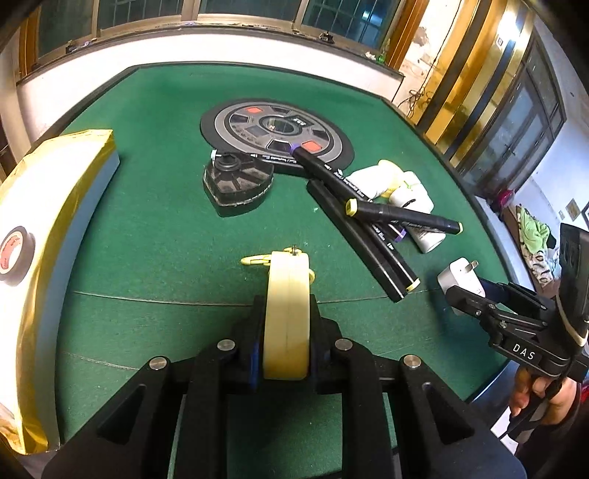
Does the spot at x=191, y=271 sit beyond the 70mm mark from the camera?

Yes

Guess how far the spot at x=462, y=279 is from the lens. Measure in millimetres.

156mm

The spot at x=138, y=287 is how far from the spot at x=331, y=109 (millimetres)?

459mm

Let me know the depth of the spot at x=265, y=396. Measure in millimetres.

118mm

